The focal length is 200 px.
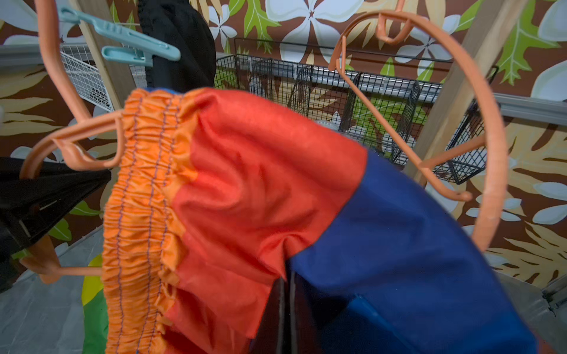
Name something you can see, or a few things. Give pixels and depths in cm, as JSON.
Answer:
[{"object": "coloured shorts", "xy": [261, 184], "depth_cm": 8.1}]

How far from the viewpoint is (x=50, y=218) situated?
17.8 centimetres

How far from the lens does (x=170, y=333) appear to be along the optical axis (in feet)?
0.378

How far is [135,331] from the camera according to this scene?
0.112m

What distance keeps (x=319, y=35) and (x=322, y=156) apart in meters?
0.490

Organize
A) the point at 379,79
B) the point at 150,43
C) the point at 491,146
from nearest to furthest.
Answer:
the point at 491,146, the point at 150,43, the point at 379,79

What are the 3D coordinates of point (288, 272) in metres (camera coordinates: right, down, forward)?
(0.003, 0.041, 0.091)

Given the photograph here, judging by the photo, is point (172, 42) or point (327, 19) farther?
point (327, 19)

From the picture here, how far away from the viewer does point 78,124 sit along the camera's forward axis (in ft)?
0.347

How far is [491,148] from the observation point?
115 mm

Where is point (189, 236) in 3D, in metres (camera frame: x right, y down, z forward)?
(-0.042, 0.025, 0.090)

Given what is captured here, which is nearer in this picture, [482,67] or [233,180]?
[233,180]

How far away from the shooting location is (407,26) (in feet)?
0.608

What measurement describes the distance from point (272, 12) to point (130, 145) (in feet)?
1.721

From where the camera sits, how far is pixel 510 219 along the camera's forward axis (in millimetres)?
476

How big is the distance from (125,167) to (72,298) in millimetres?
564

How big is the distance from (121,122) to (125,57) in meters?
0.131

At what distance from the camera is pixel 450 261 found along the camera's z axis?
71mm
